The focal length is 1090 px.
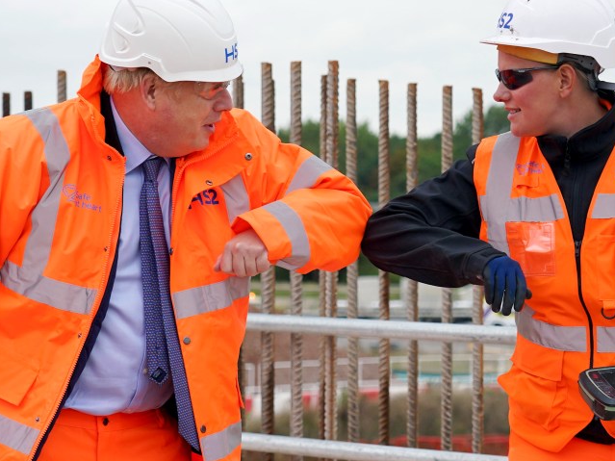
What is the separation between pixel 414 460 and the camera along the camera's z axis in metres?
5.14

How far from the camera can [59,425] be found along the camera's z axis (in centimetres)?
321

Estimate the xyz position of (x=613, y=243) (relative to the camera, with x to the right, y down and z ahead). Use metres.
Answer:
(0.96, 0.04, 3.40)

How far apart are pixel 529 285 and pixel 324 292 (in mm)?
2375

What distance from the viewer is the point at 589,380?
3.24 metres

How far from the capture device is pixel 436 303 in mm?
52824

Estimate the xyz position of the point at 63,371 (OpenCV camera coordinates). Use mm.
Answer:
(-694, 399, 3114)

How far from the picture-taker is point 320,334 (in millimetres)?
5577

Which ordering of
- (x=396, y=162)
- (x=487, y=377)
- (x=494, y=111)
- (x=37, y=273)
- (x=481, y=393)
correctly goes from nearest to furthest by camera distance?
(x=37, y=273), (x=481, y=393), (x=494, y=111), (x=396, y=162), (x=487, y=377)

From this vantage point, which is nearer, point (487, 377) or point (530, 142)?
point (530, 142)

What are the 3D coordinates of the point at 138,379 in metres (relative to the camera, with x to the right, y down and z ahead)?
(-0.50, 0.44, 3.21)

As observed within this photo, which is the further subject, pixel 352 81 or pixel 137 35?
pixel 352 81

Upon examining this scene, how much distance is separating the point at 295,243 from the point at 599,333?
1001 millimetres

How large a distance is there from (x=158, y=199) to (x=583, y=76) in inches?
56.3

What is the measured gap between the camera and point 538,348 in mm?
3523

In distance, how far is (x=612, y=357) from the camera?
3.41 meters

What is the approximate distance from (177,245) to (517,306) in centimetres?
107

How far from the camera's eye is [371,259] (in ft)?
12.0

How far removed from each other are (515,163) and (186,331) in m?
1.24

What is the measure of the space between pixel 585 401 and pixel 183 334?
1.24m

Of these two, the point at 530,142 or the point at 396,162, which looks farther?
the point at 396,162

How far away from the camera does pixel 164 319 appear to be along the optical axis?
321 cm

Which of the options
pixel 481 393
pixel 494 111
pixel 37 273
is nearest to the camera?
pixel 37 273
